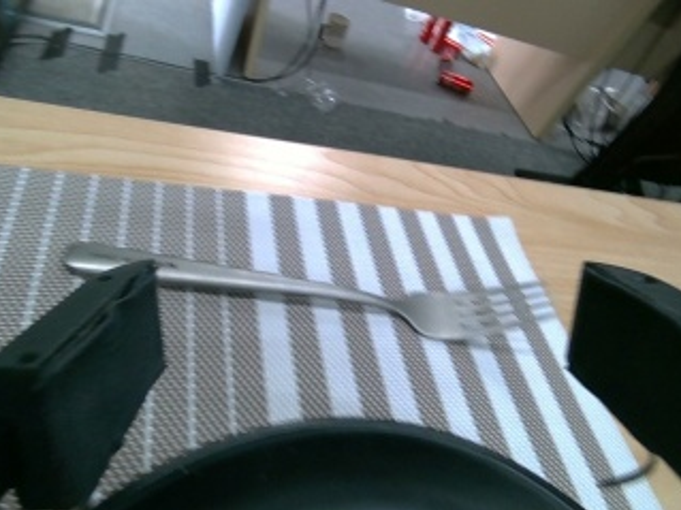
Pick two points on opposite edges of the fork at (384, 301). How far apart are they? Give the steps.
Real span: about 20.8 cm
Edges: (78, 274), (550, 316)
Span in the image = sqrt((550 - 78)^2 + (316 - 274)^2) = 474 px
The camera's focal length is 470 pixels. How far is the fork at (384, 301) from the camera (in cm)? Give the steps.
Depth = focal length * real span / span in the image = 470 * 20.8 / 474 = 20.6 cm
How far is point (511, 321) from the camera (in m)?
0.22
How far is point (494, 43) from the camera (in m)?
2.08
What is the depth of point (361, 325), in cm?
18.8
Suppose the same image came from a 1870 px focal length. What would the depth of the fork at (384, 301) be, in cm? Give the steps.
Depth = focal length * real span / span in the image = 1870 * 20.8 / 474 = 82.1 cm
